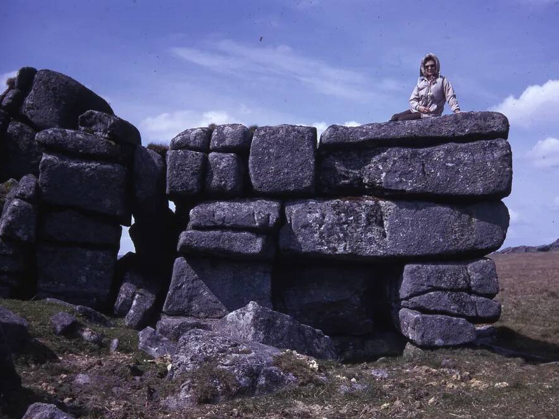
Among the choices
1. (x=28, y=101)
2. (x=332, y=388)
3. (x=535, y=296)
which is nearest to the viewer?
(x=332, y=388)

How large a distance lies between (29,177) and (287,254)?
679cm

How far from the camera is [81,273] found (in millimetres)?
14648

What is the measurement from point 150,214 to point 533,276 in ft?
80.8

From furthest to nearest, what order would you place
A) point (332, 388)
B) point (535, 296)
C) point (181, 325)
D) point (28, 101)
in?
point (535, 296) > point (28, 101) > point (181, 325) > point (332, 388)

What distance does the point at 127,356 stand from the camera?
1100 centimetres

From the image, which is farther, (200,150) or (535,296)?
(535,296)

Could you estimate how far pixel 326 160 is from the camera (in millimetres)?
14465

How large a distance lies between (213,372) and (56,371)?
2.79 m

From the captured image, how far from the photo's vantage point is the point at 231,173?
14295 mm

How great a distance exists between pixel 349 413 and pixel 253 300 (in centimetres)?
629

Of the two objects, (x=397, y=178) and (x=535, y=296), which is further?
(x=535, y=296)

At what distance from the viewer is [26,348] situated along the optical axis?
32.9ft

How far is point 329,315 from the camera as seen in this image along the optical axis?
14.8 m

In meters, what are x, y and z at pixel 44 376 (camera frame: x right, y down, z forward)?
(-3.78, 2.68, 9.29)

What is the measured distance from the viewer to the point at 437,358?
39.4 feet

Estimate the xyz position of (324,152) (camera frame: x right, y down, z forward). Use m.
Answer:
(1.14, -1.45, 14.53)

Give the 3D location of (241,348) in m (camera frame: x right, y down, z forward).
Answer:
(-0.62, 2.30, 9.51)

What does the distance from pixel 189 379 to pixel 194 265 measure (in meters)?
5.85

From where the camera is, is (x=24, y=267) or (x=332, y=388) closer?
(x=332, y=388)

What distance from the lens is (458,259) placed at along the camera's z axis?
45.5 ft

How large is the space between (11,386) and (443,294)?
933cm

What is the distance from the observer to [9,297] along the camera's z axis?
14.1 m
